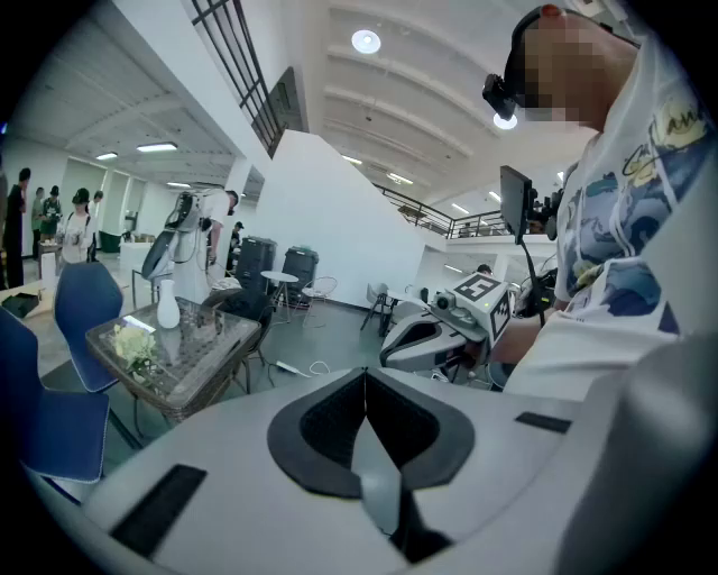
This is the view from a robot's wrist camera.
How long would a straight line from the table located at (214, 353) to point (378, 298) be? A rough figure will do. Tell me briefly. About 9 ft, straight-line.
Straight-line distance, point (359, 249) to point (245, 258)? A rough figure will do. Tell me briefly. Roughly 8 ft in a straight line.
What distance separates point (359, 249) from the camera? A rough figure will do. Tell me briefly. Maybe 13 ft.
Which has the larger depth value, the table located at (214, 353) or point (375, 248)? Answer in a sentence. Point (375, 248), it's more distant.
Point (245, 258) is how far from the camera? A rough figure will do. Answer in a sentence. It's roughly 9 ft from the lens.
